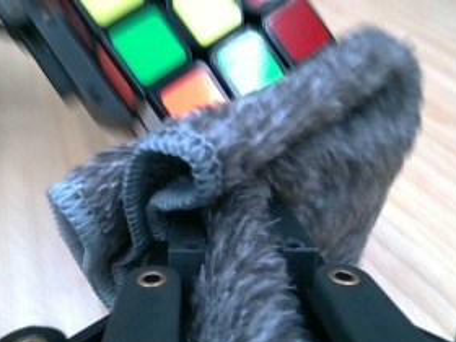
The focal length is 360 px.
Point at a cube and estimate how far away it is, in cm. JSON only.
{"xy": [179, 49], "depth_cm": 12.8}
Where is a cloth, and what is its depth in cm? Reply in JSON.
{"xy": [245, 214], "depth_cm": 8.1}
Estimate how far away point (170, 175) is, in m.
0.087
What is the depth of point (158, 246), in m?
0.090
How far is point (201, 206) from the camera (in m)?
0.084
